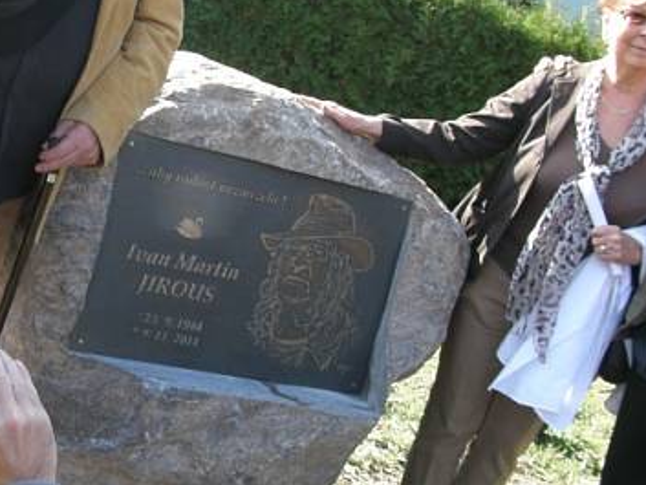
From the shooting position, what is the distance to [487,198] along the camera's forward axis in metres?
4.11

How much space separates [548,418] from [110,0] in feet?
5.91

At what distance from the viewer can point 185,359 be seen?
371 cm

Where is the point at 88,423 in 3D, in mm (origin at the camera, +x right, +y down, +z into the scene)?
(-681, 527, 3501)

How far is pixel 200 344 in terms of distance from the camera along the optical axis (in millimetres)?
3740

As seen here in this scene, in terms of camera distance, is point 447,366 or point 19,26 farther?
point 447,366

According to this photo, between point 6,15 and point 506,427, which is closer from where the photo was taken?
point 6,15

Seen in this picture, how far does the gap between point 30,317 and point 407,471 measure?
1398 millimetres

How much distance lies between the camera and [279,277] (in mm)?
3834

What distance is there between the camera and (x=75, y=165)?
10.2ft

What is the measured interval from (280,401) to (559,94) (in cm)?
130

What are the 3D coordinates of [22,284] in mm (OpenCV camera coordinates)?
(-866, 124, 3437)

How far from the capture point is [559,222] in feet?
12.2

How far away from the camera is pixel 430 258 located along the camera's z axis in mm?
4033

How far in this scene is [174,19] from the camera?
10.6 ft

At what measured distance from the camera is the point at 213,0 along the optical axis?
925 centimetres

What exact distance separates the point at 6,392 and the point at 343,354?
234 centimetres

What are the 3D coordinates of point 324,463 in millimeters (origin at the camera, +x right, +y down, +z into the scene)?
(1, 711, 3972)

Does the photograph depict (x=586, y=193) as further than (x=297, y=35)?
No

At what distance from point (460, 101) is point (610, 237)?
6320 mm

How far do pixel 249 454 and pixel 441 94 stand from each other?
639 cm

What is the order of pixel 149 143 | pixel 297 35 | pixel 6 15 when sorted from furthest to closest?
pixel 297 35 → pixel 149 143 → pixel 6 15

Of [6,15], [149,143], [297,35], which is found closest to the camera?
[6,15]
